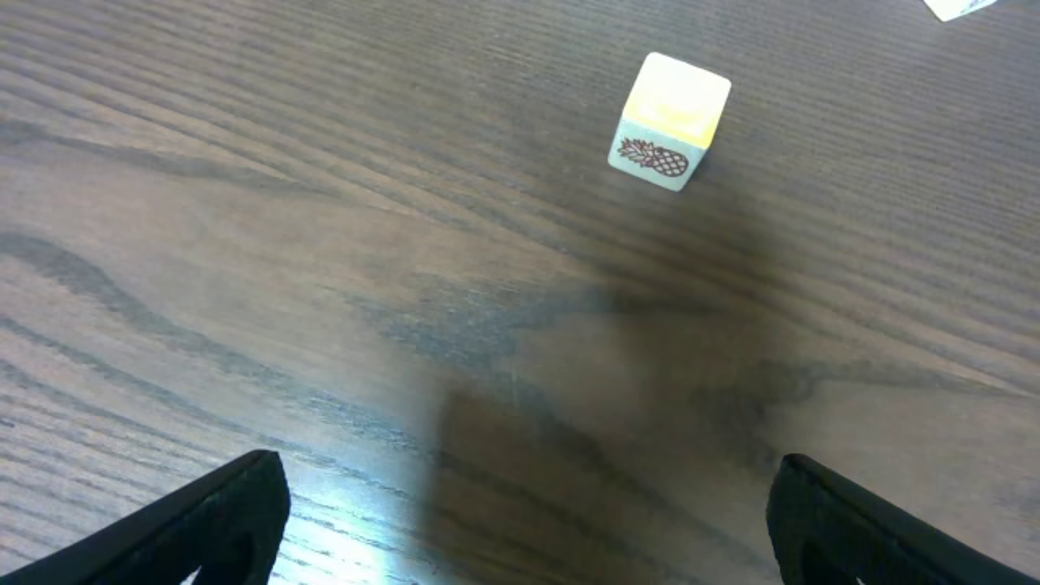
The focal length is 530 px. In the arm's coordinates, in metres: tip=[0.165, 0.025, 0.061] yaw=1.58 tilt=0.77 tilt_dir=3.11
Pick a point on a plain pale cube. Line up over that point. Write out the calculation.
Plain pale cube: at (676, 98)
Where the gripper would land: (512, 473)
Error right in the picture ≈ 0.051 m
Error up in the picture ≈ 0.116 m
Picture right, in the arm's axes = (cos(yaw), sin(yaw)) = (cos(1.58), sin(1.58)) = (-0.009, 1.000)
Picture up, in the arm's axes = (-sin(yaw), cos(yaw)) = (-1.000, -0.009)
Move = error right × picture right + error up × picture up = 0.051 × (-0.009, 1.000) + 0.116 × (-1.000, -0.009) = (-0.116, 0.050) m
Goal = tip + move = (0.165, 0.025) + (-0.116, 0.050) = (0.049, 0.075) m
Distance to move = √((-0.116)² + 0.050²) = 0.126 m
Lined up already (within 0.02 m)? 0.126 ≥ 0.02, so no
